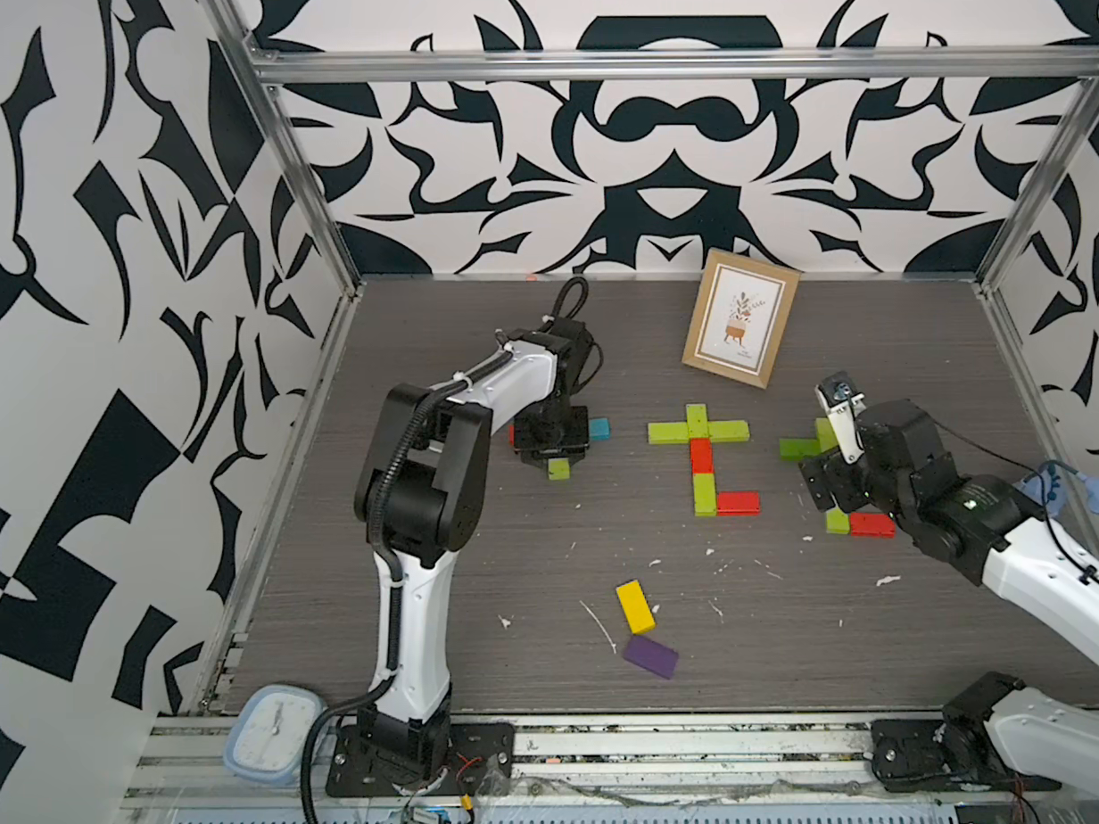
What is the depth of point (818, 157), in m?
1.091
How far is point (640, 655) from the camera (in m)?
0.832
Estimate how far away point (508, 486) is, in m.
0.964
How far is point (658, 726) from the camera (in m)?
0.791
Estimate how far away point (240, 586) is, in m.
0.933
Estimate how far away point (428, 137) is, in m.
1.046
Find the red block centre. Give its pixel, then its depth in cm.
(701, 452), 99.7 cm
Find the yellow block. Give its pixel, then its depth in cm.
(634, 603), 85.7 cm
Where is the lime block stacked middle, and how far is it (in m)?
(698, 423), 1.025 m
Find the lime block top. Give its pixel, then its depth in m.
(658, 433), 1.011 m
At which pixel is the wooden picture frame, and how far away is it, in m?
(741, 311), 1.055 m
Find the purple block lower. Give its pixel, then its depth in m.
(647, 652), 0.836 m
